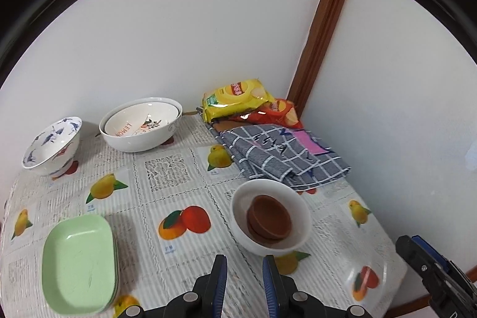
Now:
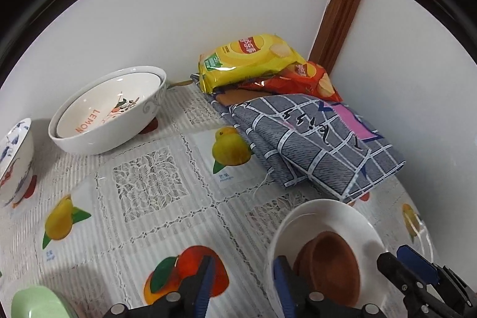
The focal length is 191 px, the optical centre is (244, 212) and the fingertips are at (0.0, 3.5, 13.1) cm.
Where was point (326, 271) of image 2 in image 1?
[266, 219]
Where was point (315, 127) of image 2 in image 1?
[276, 145]
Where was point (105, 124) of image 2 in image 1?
[138, 134]
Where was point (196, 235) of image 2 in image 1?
[194, 200]
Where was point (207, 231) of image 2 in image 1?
[201, 199]
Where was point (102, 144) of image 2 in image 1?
[137, 146]
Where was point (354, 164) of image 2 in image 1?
[302, 168]
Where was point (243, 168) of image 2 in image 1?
[226, 169]
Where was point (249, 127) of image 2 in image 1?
[231, 145]
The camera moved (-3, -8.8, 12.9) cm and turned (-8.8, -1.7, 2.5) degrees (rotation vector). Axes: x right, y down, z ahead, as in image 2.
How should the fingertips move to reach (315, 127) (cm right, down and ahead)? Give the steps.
In image 1: (276, 145)
Lens distortion: too large to triangulate
Depth by eye ≈ 24.8 cm
Right of the camera ≈ 10.5 cm
Down from the camera ≈ -12.6 cm
Offset = (right, down, depth) − fingertips = (10.5, -12.6, 24.8) − (0.0, 3.5, 13.1) = (10.5, -16.1, 11.7) cm
Between the fingers? no
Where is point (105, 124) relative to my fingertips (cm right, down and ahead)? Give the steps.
In image 1: (138, 134)
Lens distortion: too large to triangulate
Depth by eye ≈ 14.9 cm
Right of the camera ≈ -15.0 cm
Down from the camera ≈ -9.6 cm
Offset = (right, down, depth) − fingertips = (-15.0, -9.6, 14.9) − (0.0, 3.5, 13.1) = (-15.0, -13.1, 1.8) cm
Between the fingers? no
